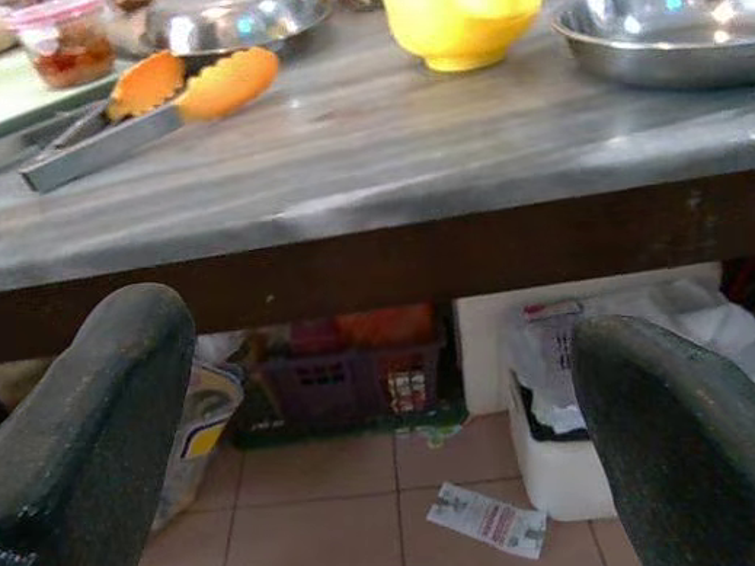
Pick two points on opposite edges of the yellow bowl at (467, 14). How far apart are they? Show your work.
Actual span ≈ 9.5 cm
Opposite edges: (388, 22), (541, 7)
Span in pixels = √((541 - 388)² + (22 - 7)²) = 154 px
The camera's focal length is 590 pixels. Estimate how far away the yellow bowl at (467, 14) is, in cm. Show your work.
Distance from the camera = focal length · actual span / span in pixels = 590 · 9.5 / 154 = 36.4 cm
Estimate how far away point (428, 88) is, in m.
0.375
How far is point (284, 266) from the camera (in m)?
0.297
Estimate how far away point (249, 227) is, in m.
0.280
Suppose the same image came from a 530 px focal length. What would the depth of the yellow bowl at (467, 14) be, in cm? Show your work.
Distance from the camera = focal length · actual span / span in pixels = 530 · 9.5 / 154 = 32.7 cm
